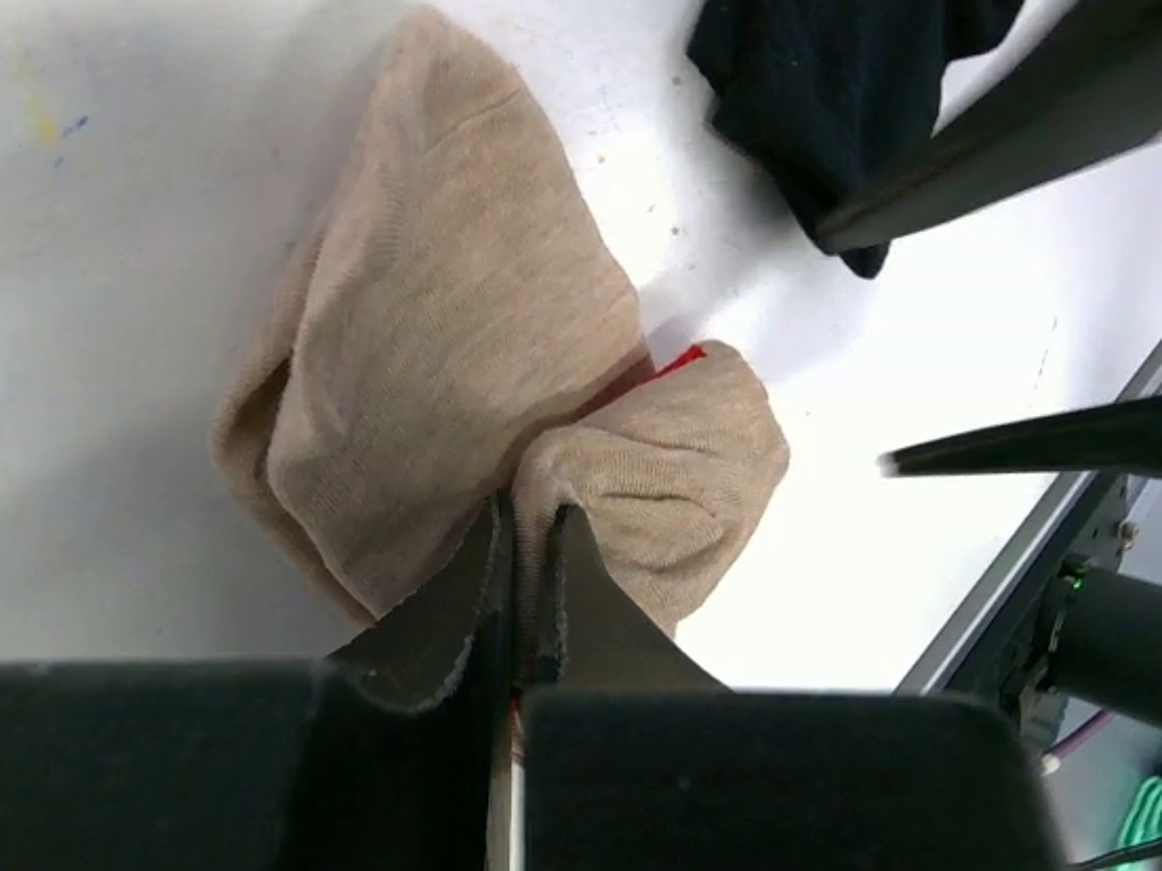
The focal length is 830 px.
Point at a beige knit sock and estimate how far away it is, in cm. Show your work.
Position in the image: (453, 316)
Edge pixels: (226, 477), (566, 159)
Size in the image = √((566 - 226)² + (477 - 159)²) = 466 px
Real size ≈ 7.5 cm
Distance from the camera = focal length · real size / size in the image = 830 · 7.5 / 466 = 13.4 cm
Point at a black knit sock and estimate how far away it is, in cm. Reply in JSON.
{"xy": [836, 17], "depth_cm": 19.6}
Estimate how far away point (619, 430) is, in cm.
14.8
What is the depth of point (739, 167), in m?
0.194
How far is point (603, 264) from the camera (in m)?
0.151
